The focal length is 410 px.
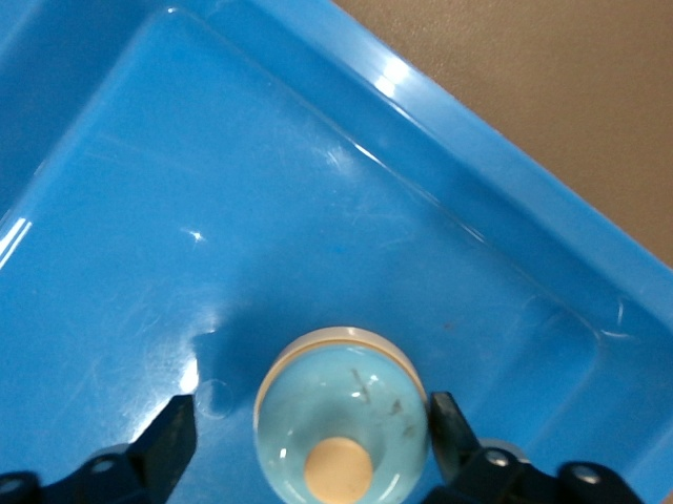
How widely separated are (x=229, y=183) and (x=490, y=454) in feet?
0.414

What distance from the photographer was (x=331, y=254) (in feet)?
0.521

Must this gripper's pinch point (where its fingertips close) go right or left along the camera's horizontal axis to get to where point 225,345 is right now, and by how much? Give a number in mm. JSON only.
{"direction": "left", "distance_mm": 34}

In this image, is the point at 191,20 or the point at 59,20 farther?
the point at 191,20

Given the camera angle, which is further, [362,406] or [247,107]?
[247,107]

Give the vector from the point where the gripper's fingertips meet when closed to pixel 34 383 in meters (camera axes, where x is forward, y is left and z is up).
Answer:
(0.001, 0.114, 0.006)

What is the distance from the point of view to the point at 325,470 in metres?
0.123

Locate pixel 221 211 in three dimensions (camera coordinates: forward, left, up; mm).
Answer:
(159, 46, 16)

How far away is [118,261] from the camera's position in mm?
160

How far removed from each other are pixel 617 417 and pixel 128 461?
0.515 ft

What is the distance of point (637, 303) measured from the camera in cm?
12.8

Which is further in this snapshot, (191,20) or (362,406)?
(191,20)

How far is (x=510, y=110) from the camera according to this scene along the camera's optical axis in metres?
0.156

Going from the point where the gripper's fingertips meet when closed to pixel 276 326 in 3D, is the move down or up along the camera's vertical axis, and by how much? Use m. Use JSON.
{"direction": "up", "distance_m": 0.031}

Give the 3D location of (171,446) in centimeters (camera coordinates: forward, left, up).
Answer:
(12.8, 5.3, -6.1)

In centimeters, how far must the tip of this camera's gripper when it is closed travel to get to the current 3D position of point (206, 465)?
5.1

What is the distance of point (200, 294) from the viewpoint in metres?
0.160

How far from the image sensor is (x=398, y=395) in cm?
13.2

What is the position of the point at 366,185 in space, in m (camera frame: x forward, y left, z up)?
(0.157, -0.011, 0.026)

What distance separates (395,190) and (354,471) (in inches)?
3.86

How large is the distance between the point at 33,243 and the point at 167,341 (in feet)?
0.219

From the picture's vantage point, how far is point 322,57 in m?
0.128

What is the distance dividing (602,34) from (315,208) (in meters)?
0.128

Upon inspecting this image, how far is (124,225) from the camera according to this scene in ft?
0.524

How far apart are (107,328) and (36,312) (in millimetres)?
30
